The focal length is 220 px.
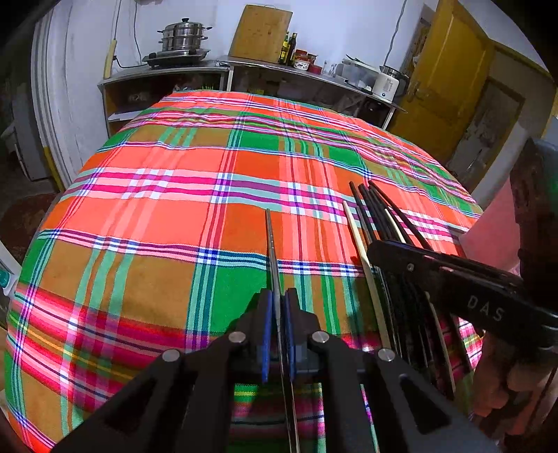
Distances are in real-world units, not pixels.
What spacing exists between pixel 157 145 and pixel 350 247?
0.223 m

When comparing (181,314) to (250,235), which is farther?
(250,235)

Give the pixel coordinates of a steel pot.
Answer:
(183, 38)

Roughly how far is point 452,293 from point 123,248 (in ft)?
0.624

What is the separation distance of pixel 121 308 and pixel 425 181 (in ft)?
1.422

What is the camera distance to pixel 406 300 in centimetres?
14.5

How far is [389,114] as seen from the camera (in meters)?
1.076

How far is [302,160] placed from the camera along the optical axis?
0.223 metres

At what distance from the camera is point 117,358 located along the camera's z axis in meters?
0.081

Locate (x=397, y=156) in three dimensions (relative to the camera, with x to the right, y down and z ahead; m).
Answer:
(0.213, -0.145, 0.313)

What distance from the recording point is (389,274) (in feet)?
0.515

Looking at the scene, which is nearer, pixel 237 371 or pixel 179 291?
pixel 237 371

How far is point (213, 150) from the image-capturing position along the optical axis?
20.6cm

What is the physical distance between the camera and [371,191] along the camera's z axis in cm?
22.5

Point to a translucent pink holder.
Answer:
(488, 237)

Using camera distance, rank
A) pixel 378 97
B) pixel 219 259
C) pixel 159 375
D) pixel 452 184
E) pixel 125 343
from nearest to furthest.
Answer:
pixel 159 375 < pixel 125 343 < pixel 219 259 < pixel 452 184 < pixel 378 97

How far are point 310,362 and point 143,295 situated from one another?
10.0 centimetres

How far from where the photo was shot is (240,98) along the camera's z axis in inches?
14.74

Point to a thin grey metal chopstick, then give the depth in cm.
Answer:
(271, 244), 14.9 cm

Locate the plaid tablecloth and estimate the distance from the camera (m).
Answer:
(174, 216), 0.145 m

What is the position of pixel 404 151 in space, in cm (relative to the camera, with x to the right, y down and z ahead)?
(30.1, -20.6, 40.7)
